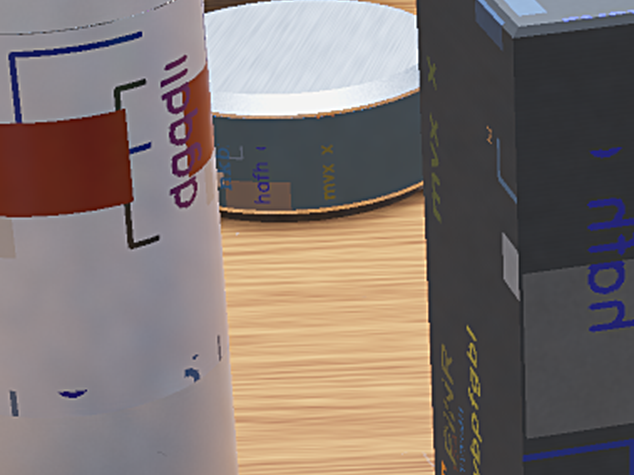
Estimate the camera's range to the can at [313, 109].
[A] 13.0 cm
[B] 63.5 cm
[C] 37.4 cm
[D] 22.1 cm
[B]
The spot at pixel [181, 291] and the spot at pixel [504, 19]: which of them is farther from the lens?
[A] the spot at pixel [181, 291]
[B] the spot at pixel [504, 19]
[A]
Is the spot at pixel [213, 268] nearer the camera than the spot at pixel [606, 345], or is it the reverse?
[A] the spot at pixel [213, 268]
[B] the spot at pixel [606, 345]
[B]
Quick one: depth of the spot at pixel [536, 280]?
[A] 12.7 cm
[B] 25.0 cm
[B]
